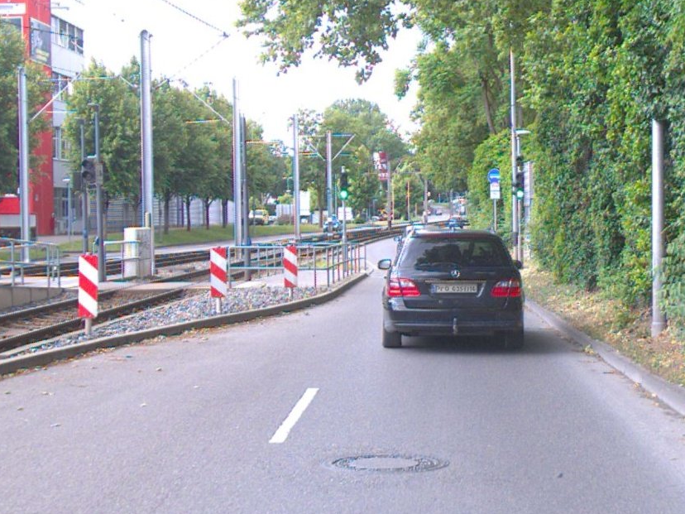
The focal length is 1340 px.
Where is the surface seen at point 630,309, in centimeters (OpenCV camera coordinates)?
(413, 71, 1887)

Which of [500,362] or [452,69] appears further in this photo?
[452,69]

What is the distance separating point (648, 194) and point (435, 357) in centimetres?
339

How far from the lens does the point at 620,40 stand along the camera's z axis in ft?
57.8

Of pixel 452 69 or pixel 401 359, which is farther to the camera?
pixel 452 69

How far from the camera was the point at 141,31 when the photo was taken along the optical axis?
1677 inches

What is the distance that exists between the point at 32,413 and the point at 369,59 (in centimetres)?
1707

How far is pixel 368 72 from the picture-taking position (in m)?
27.0

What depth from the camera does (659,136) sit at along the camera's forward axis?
51.9 feet

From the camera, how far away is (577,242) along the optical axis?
2570 cm

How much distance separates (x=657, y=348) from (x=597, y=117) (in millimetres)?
4351

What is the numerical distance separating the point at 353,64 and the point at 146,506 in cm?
2031

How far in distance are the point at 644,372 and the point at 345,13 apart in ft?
47.1

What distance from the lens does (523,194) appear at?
43.7 m

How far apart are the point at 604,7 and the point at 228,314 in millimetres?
7843

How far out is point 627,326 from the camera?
56.4 feet

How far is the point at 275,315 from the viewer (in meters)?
22.8

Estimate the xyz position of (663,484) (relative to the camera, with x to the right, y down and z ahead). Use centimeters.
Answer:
(194, 132, 796)

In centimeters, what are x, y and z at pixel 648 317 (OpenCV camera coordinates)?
(390, 74, 1682)

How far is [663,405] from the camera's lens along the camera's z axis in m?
11.5
